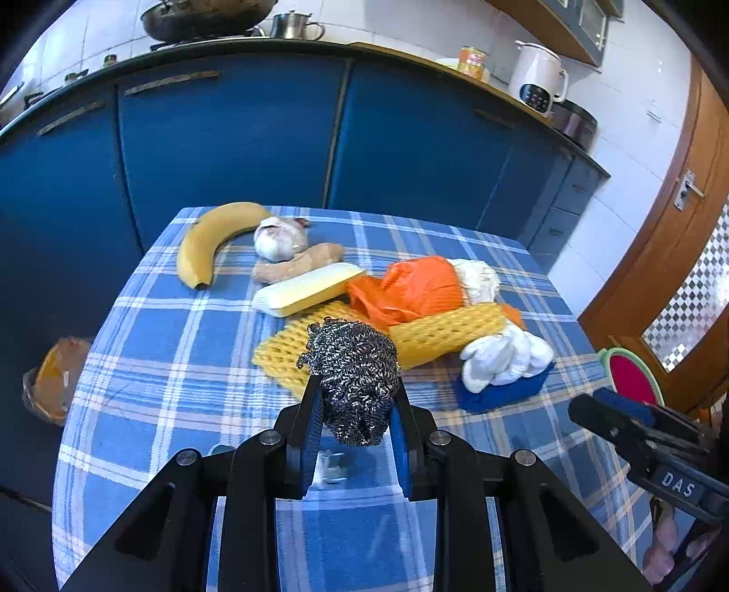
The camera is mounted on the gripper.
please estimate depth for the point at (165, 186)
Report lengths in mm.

359 millimeters, roughly.

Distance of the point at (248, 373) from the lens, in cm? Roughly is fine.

Around 18 centimeters.

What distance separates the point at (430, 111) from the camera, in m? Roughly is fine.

Approximately 0.44 meters.

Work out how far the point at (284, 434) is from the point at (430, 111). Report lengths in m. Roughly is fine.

Approximately 0.58 meters.

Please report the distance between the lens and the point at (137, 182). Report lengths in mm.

I'd estimate 326 millimeters.

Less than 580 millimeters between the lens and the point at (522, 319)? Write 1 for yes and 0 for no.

1

